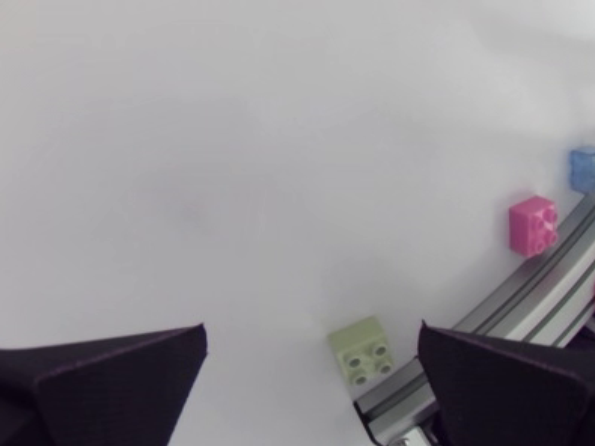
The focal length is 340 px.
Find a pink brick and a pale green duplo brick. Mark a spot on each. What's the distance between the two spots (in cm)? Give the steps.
Pink brick: pixel (533, 211), depth ~ 18.4 cm
Pale green duplo brick: pixel (360, 344), depth ~ 18.3 cm
Offset in the image plane ~ 13.8 cm
Depth offset = 18.4 - 18.3 = 0.1 cm
Total distance = sqrt(offset in the image plane**2 + depth offset**2) = sqrt(13.8**2 + 0.1**2) = 13.8 cm
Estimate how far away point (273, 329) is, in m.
0.190
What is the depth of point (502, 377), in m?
0.060
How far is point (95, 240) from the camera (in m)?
0.149
